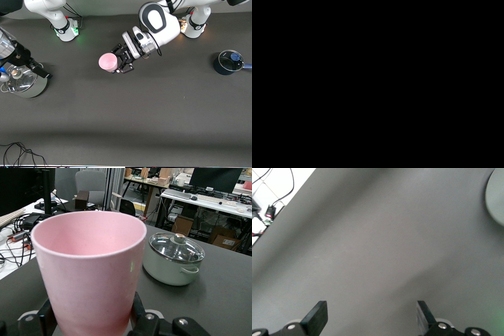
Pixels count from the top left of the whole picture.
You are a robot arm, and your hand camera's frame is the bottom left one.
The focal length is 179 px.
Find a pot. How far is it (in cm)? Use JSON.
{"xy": [174, 259], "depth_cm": 68.2}
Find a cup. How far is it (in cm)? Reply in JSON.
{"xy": [91, 275], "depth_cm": 8.7}
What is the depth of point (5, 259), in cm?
78.6
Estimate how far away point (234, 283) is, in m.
0.828
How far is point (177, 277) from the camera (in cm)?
71.4
